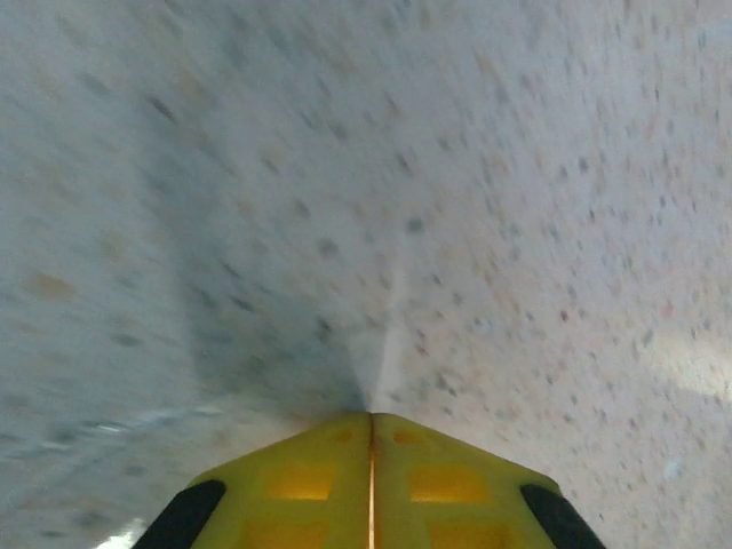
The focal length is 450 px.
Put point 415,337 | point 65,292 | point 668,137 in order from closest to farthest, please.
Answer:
point 65,292 → point 415,337 → point 668,137

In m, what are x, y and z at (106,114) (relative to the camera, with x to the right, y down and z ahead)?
(-0.037, -0.022, 0.062)

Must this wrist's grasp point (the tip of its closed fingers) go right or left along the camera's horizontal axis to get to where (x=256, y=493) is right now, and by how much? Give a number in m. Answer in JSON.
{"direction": "left", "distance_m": 0.017}

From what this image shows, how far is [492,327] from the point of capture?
105 mm

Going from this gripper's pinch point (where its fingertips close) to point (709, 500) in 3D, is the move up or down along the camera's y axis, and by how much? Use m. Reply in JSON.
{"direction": "down", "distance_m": 0.060}

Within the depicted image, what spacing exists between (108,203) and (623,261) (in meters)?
0.124

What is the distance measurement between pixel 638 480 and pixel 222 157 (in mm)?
170

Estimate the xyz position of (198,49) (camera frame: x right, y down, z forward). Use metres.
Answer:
(-0.025, -0.033, 0.066)

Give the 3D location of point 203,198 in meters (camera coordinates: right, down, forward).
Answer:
(-0.026, -0.012, 0.070)

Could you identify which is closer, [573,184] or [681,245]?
[573,184]

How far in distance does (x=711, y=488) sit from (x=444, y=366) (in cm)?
16.4

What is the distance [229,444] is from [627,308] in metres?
0.113

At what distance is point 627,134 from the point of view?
112mm

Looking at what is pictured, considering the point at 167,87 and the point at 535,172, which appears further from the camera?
the point at 535,172

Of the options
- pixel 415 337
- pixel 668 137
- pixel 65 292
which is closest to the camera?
pixel 65 292

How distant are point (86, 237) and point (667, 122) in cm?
13.8

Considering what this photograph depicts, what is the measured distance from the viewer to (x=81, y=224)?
0.209ft

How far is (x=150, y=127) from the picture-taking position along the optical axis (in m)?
0.065

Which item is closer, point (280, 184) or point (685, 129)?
point (280, 184)

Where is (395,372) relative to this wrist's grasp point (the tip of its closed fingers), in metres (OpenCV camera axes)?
(0.005, -0.013, 0.002)

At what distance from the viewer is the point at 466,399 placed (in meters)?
0.106

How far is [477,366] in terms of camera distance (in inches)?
4.17

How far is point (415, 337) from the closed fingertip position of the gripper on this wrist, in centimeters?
2.3

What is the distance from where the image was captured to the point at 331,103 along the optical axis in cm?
7.6

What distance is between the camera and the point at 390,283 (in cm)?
9.0

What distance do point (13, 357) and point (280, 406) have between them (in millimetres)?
43

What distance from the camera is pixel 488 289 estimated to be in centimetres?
10.2
